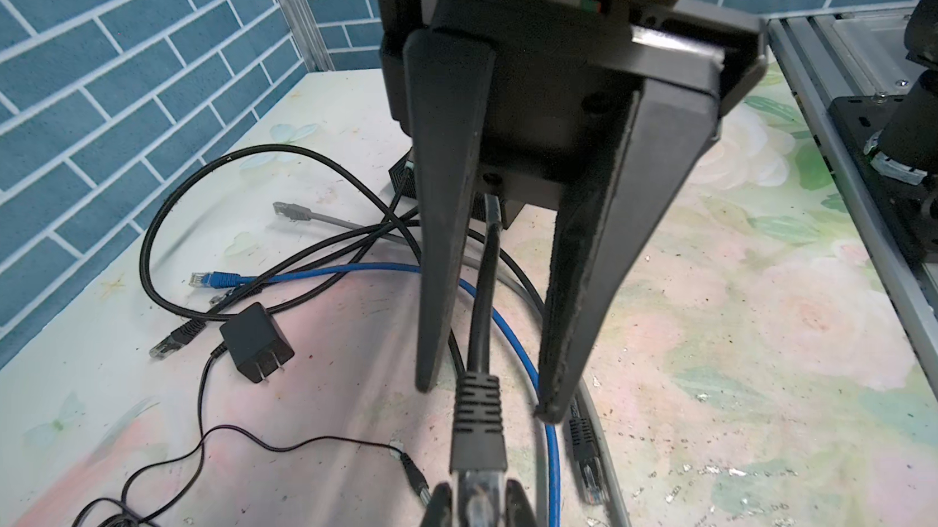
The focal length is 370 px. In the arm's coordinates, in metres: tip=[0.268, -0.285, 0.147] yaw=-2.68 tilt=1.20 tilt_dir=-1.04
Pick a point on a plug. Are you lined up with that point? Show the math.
Plug: at (478, 514)
Where the gripper would land if lowered vertically: (471, 498)
Offset right in the picture ≈ 0.004 m
Offset up in the picture ≈ -0.006 m
Picture right, in the arm's axes = (cos(yaw), sin(yaw)) = (cos(-2.68), sin(-2.68)) = (-0.895, -0.445)
Picture up, in the arm's axes = (-sin(yaw), cos(yaw)) = (0.445, -0.895)
Move = offset right × picture right + offset up × picture up = 0.004 × (-0.895, -0.445) + (-0.006) × (0.445, -0.895) = (-0.006, 0.004) m
New position = tip + move = (0.268, -0.285) + (-0.006, 0.004) = (0.262, -0.281) m
Length of the move = √((-0.006)² + 0.004²) = 0.007 m
Lined up (within 0.02 m)? 0.007 < 0.02, so yes
